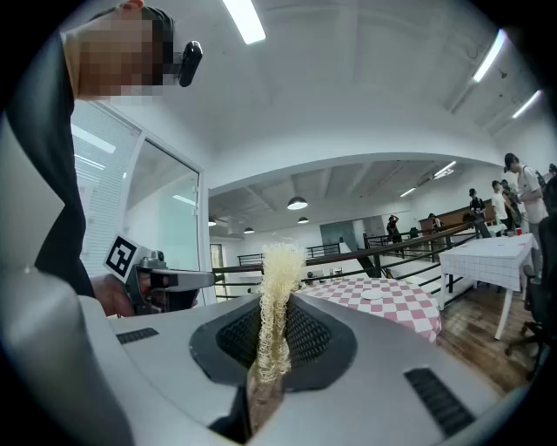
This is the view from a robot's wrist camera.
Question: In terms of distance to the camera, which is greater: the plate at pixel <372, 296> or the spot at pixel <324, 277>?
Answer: The spot at pixel <324, 277>, it's more distant.

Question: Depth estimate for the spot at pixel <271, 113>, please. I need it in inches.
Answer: Estimated at 70.5 inches.

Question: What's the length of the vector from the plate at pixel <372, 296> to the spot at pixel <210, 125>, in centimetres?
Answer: Roughly 309.1 centimetres in a straight line.

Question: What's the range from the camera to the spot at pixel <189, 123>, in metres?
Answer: That's 1.408 metres.

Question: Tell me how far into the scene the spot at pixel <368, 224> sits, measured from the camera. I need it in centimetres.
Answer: 604.2 centimetres, roughly.

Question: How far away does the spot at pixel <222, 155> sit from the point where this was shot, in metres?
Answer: Close to 1.915 metres.

